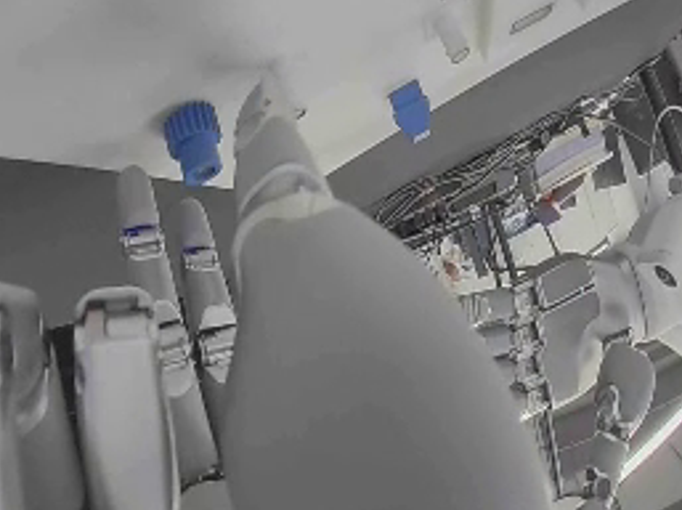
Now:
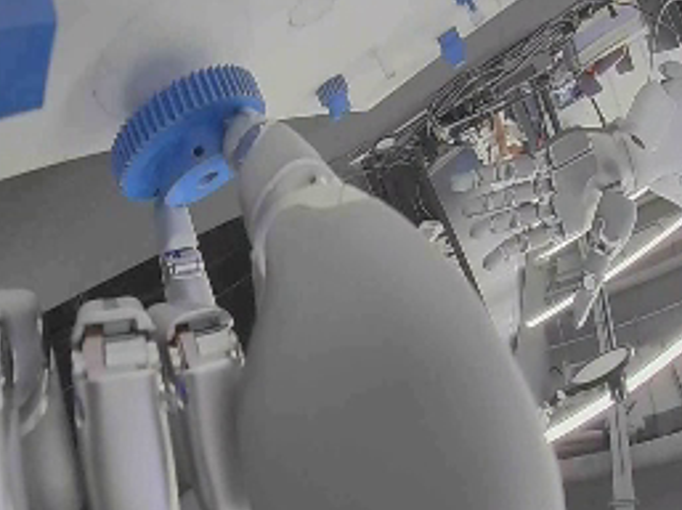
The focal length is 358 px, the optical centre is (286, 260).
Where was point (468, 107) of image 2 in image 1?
[418, 223]
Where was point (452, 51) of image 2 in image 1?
[412, 119]
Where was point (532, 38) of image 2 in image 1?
[496, 151]
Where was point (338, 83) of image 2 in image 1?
[201, 118]
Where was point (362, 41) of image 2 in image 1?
[240, 27]
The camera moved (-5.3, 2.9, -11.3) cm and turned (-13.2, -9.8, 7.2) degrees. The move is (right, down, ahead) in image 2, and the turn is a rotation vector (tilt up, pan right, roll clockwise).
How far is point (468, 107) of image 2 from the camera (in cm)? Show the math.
Same point in image 1: (418, 223)
Lens distortion: too large to triangulate
Depth ≈ 66.3 cm
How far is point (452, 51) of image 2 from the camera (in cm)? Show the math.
Same point in image 1: (412, 119)
Lens distortion: too large to triangulate
Depth ≈ 26.0 cm
